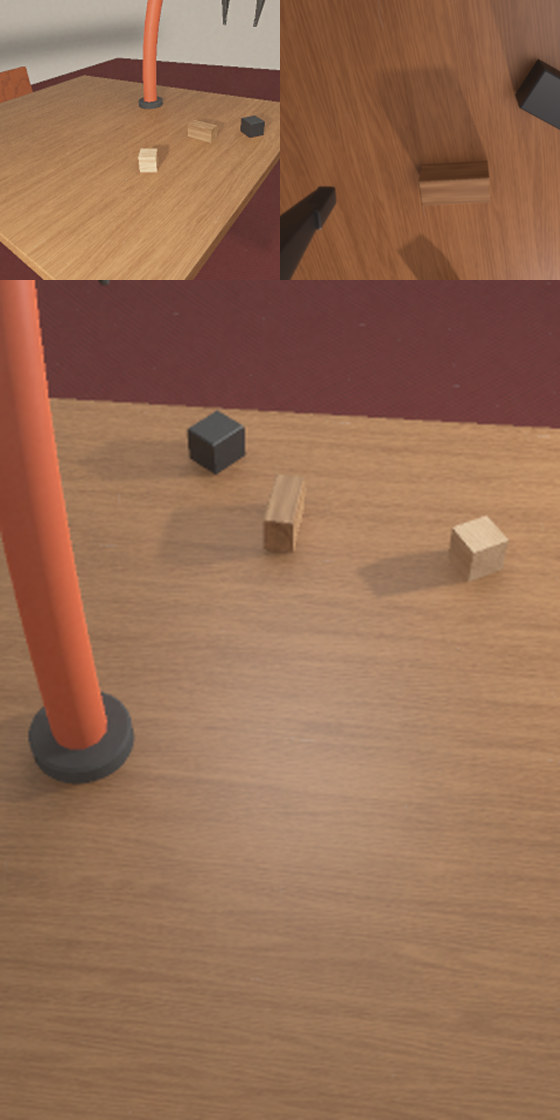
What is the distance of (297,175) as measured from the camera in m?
0.474

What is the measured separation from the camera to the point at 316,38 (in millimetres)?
403

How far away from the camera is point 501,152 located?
0.431m

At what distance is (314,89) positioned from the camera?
1.397 feet

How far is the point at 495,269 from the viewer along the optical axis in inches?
19.64

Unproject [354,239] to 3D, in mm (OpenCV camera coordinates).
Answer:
(-81, 125, 504)

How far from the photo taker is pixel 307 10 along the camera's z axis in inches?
15.47

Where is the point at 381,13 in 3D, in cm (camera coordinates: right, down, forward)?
(-3.6, -12.1, 38.5)

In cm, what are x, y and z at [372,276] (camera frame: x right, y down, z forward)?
(-6.1, 17.9, 52.6)

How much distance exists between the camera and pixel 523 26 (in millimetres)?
373

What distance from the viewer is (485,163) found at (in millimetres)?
430

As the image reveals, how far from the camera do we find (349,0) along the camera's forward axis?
384mm
